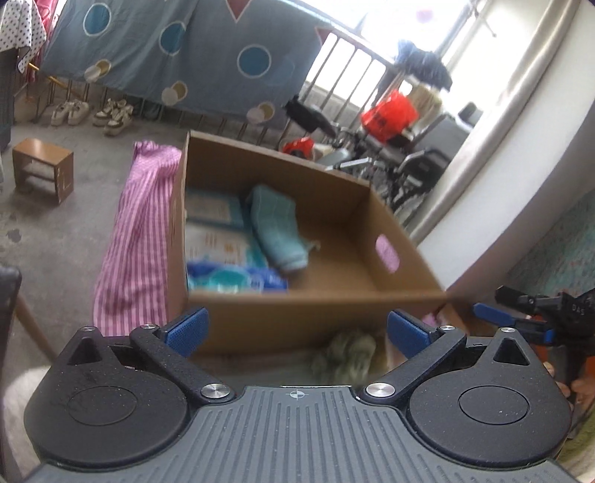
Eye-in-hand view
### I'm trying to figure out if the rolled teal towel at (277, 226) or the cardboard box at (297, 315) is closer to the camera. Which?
the cardboard box

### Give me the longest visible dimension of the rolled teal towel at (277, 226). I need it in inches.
5.8 in

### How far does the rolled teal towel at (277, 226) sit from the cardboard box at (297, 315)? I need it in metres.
0.206 m

